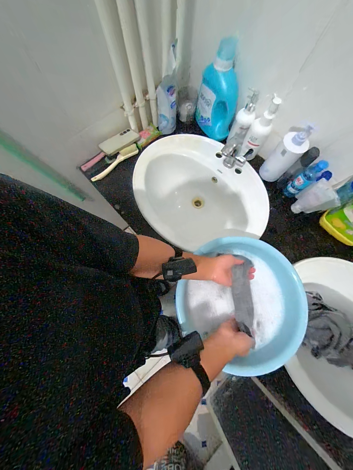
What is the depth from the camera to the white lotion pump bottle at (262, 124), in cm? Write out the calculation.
Edge pixels: (280, 98), (246, 159)
True size across the line of sight ≈ 24.2 cm
Apparent size = √((280 − 246)² + (159 − 98)²) = 70 px
Focal length ≈ 170 px
Distance = focal length × true size / apparent size = 170 × 24.2 / 70 = 58.8 cm
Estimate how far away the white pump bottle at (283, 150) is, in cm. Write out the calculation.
Edge pixels: (261, 178), (312, 126)
True size across the line of sight ≈ 25.0 cm
Apparent size = √((312 − 261)² + (178 − 126)²) = 73 px
Distance = focal length × true size / apparent size = 170 × 25.0 / 73 = 58.2 cm
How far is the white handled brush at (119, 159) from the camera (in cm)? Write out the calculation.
Edge pixels: (91, 179), (137, 146)
True size across the line of sight ≈ 21.8 cm
Apparent size = √((137 − 91)² + (179 − 146)²) = 57 px
Distance = focal length × true size / apparent size = 170 × 21.8 / 57 = 65.0 cm
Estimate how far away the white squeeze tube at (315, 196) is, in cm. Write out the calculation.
Edge pixels: (290, 209), (338, 196)
True size across the line of sight ≈ 16.5 cm
Apparent size = √((338 − 290)² + (209 − 196)²) = 50 px
Distance = focal length × true size / apparent size = 170 × 16.5 / 50 = 56.1 cm
